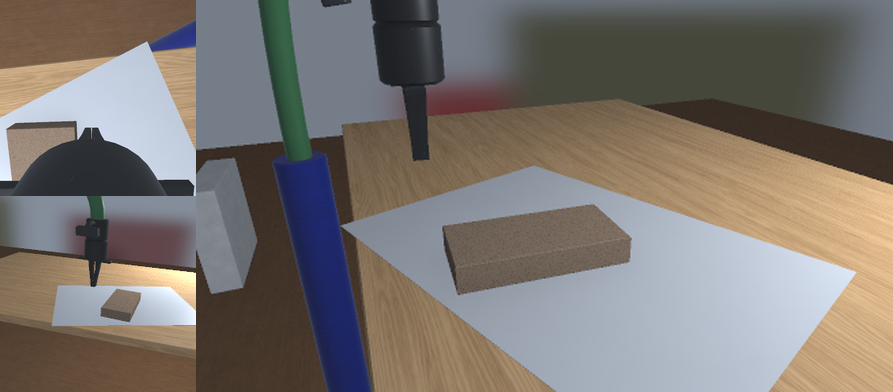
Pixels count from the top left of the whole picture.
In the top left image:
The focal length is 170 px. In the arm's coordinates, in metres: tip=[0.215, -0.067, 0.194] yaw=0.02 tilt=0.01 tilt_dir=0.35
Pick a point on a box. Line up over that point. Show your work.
Box: at (35, 142)
Where the gripper would land: (91, 111)
Gap right in the image ≈ -0.084 m
Gap up in the image ≈ -0.038 m
Image right, in the arm's axes = (cos(yaw), sin(yaw)) = (cos(0.02), sin(0.02)) = (1.000, 0.020)
Image up, in the arm's axes = (-sin(yaw), cos(yaw)) = (-0.020, 1.000)
Move = gap right × image right + gap up × image up = -0.084 × (1.000, 0.020) + (-0.038) × (-0.020, 1.000) = (-0.083, -0.040) m
Goal = tip + move = (0.215, -0.067) + (-0.083, -0.040) = (0.132, -0.107) m
Distance to move = √((-0.083)² + (-0.040)²) = 0.092 m
Lined up before the move (within 0.02 m)? 0.092 ≥ 0.02, so no
